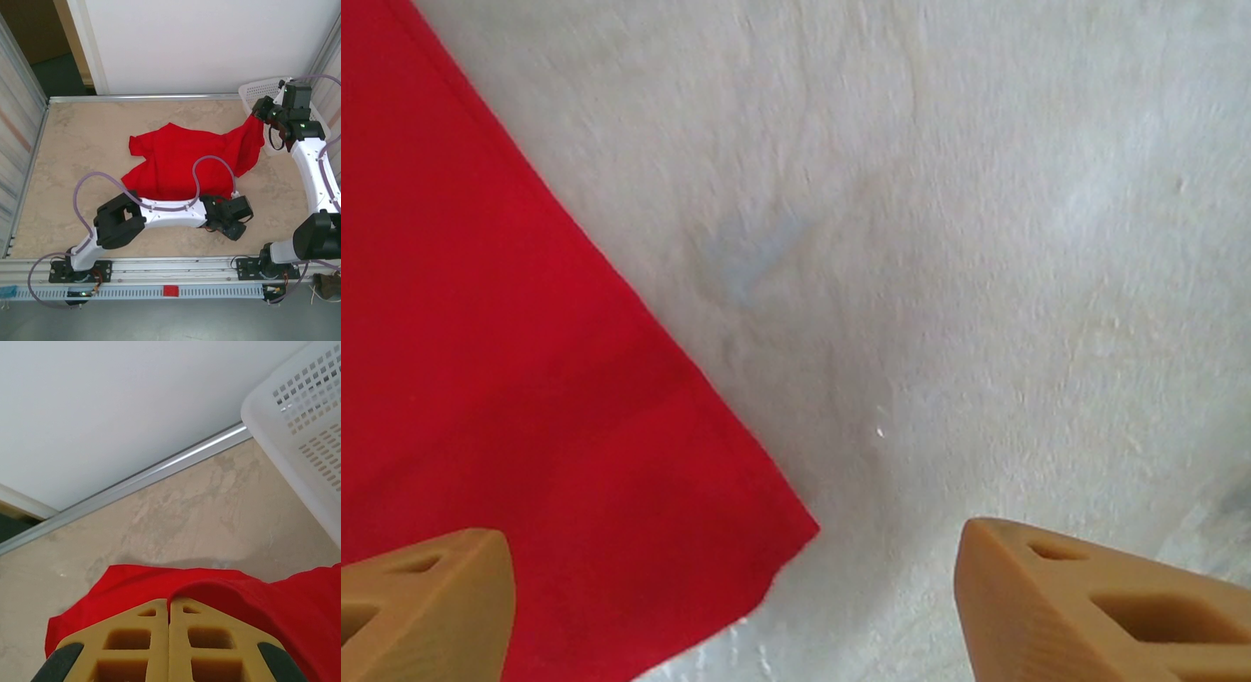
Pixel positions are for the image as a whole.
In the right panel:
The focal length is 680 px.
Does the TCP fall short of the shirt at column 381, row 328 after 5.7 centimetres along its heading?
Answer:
No.
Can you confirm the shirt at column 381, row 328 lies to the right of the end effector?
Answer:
No.
